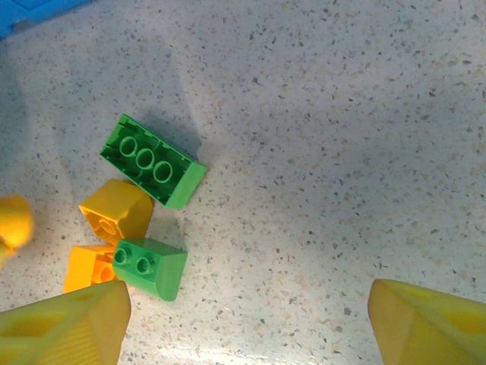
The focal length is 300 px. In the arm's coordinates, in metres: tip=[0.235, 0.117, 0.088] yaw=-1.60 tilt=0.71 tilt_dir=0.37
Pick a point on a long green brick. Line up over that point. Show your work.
Long green brick: at (152, 161)
Where the gripper would land: (292, 271)
Offset right in the image: about -0.078 m
Offset up in the image: about 0.064 m
Image right, in the arm's axes = (cos(yaw), sin(yaw)) = (cos(-1.60), sin(-1.60)) = (-0.029, -1.000)
Image up, in the arm's axes = (-sin(yaw), cos(yaw)) = (1.000, -0.029)
Move = offset right * image right + offset up * image up = -0.078 * (-0.029, -1.000) + 0.064 * (1.000, -0.029) = (0.066, 0.076) m
Target = tip + move = (0.235, 0.117) + (0.066, 0.076) = (0.301, 0.193) m
Length of the move = sqrt(0.066^2 + 0.076^2) = 0.101 m
Lined up before moving (within 0.02 m)? 0.101 >= 0.02, so no
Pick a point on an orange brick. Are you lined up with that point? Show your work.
Orange brick: at (87, 266)
Where the gripper would land: (292, 271)
Offset right in the image: about -0.115 m
Offset up in the image: about 0.003 m
Image right, in the arm's axes = (cos(yaw), sin(yaw)) = (cos(-1.60), sin(-1.60)) = (-0.029, -1.000)
Image up, in the arm's axes = (-sin(yaw), cos(yaw)) = (1.000, -0.029)
Move = offset right * image right + offset up * image up = -0.115 * (-0.029, -1.000) + 0.003 * (1.000, -0.029) = (0.006, 0.115) m
Target = tip + move = (0.235, 0.117) + (0.006, 0.115) = (0.241, 0.232) m
Length of the move = sqrt(0.006^2 + 0.115^2) = 0.115 m
Lined up (within 0.02 m)? 0.115 >= 0.02, so no
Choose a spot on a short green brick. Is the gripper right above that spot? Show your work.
Short green brick: at (150, 266)
Where the gripper would land: (292, 271)
Offset right in the image: about -0.070 m
Offset up in the image: about 0.004 m
Image right, in the arm's axes = (cos(yaw), sin(yaw)) = (cos(-1.60), sin(-1.60)) = (-0.029, -1.000)
Image up, in the arm's axes = (-sin(yaw), cos(yaw)) = (1.000, -0.029)
Move = offset right * image right + offset up * image up = -0.070 * (-0.029, -1.000) + 0.004 * (1.000, -0.029) = (0.006, 0.070) m
Target = tip + move = (0.235, 0.117) + (0.006, 0.070) = (0.241, 0.187) m
Length of the move = sqrt(0.006^2 + 0.070^2) = 0.070 m
Lined up (within 0.02 m)? 0.070 >= 0.02, so no
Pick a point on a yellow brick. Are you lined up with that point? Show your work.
Yellow brick: at (115, 211)
Where the gripper would land: (292, 271)
Offset right in the image: about -0.099 m
Offset up in the image: about 0.034 m
Image right, in the arm's axes = (cos(yaw), sin(yaw)) = (cos(-1.60), sin(-1.60)) = (-0.029, -1.000)
Image up, in the arm's axes = (-sin(yaw), cos(yaw)) = (1.000, -0.029)
Move = offset right * image right + offset up * image up = -0.099 * (-0.029, -1.000) + 0.034 * (1.000, -0.029) = (0.037, 0.098) m
Target = tip + move = (0.235, 0.117) + (0.037, 0.098) = (0.272, 0.215) m
Length of the move = sqrt(0.037^2 + 0.098^2) = 0.105 m
Lined up (within 0.02 m)? 0.105 >= 0.02, so no
